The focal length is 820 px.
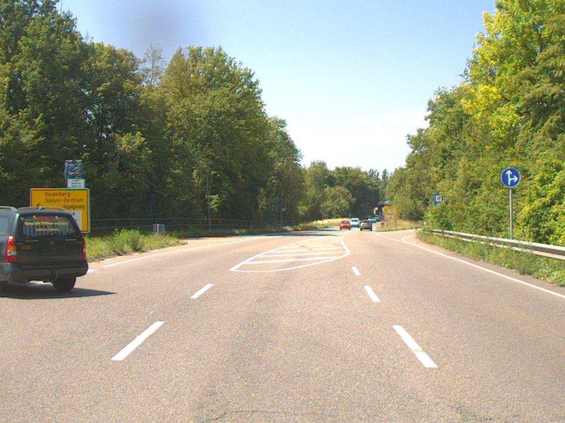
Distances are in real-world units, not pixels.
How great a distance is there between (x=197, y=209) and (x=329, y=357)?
6189cm

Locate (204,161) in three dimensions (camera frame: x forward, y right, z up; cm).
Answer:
(6709, -627, 386)

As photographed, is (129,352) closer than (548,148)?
Yes

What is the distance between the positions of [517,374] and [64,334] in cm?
535

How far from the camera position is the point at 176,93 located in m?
72.7

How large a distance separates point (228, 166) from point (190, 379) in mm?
66323

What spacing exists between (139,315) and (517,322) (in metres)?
5.28

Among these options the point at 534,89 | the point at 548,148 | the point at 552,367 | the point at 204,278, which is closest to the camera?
the point at 552,367

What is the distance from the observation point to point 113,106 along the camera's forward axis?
58.7 metres

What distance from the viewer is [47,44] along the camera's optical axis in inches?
1868

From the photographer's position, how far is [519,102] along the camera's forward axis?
123 ft

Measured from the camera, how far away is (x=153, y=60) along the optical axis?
65.8 metres

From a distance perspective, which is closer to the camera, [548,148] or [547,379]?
[547,379]

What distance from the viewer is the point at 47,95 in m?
49.8

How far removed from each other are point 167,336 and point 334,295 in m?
5.36

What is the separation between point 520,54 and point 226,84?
4093 centimetres

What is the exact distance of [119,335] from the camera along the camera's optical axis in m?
9.89

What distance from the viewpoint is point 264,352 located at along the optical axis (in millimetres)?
8881

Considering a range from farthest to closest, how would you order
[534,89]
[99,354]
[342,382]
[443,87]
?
[443,87], [534,89], [99,354], [342,382]

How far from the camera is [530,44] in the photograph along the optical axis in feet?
125

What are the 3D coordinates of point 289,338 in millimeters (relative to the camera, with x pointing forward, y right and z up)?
(9804, 78, -1440)

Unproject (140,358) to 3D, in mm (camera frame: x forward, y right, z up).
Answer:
(8373, -1434, -1419)

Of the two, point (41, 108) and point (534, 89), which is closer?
point (534, 89)
